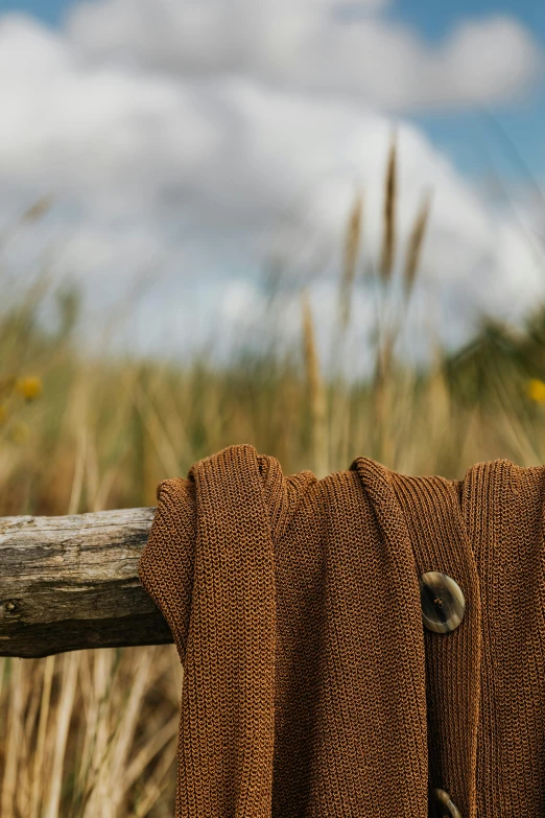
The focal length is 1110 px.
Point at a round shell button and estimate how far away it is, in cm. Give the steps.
Location: (441, 602)
Edges: (433, 570), (448, 632)
Size in the image = √((448 - 433)² + (632 - 570)²) = 64 px
Physical size ≈ 2.4 cm
Distance from the camera = focal length × physical size / size in the image = 1110 × 2.4 / 64 = 41.6 cm
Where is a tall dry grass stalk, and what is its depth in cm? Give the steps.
Location: (314, 393)
Edges: (306, 293), (323, 474)
Size in the image = √((323 - 306)² + (474 - 293)²) = 182 px
Physical size ≈ 12.2 cm
Distance from the camera = focal length × physical size / size in the image = 1110 × 12.2 / 182 = 74.4 cm
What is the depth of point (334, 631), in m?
0.412
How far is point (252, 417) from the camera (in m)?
0.927
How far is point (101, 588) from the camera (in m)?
0.432
